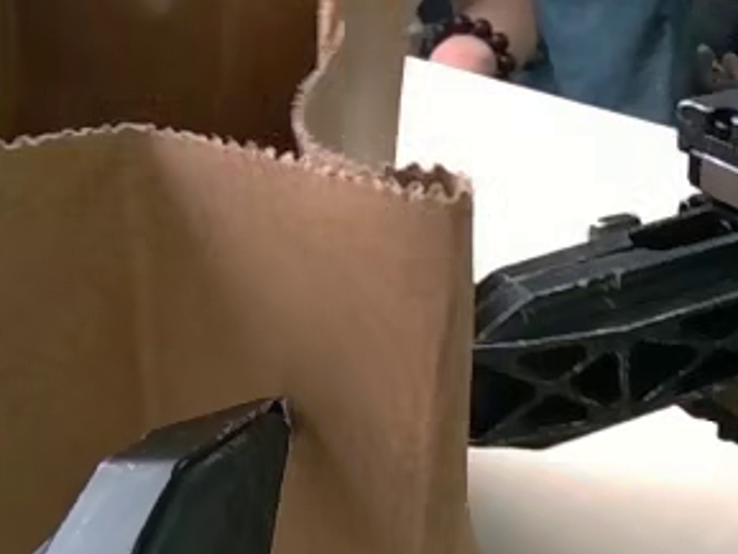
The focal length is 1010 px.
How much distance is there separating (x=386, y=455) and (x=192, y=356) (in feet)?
0.074

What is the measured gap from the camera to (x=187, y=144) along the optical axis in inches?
3.83

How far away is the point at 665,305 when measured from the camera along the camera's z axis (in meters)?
0.149

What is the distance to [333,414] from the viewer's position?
99 millimetres

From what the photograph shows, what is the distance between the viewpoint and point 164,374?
0.108 metres

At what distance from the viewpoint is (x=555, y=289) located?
5.74 inches

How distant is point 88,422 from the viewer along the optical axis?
108 mm

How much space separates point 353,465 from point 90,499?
0.096 ft

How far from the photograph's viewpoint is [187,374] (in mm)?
107

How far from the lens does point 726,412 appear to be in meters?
0.176

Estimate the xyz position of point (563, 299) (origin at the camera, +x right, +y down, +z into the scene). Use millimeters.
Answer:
(28, 3, 145)

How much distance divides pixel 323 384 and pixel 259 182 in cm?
2.0

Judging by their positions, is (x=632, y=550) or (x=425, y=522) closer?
(x=425, y=522)

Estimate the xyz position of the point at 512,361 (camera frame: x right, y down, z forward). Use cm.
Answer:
(2.0, 1.2, 14.3)

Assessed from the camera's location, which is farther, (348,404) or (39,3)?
(39,3)

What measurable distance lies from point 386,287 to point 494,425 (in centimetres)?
6.3

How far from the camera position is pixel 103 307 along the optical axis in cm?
10.6

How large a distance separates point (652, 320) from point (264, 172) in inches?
2.96

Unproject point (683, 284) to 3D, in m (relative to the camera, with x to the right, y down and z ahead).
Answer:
(0.049, 0.001, 0.152)
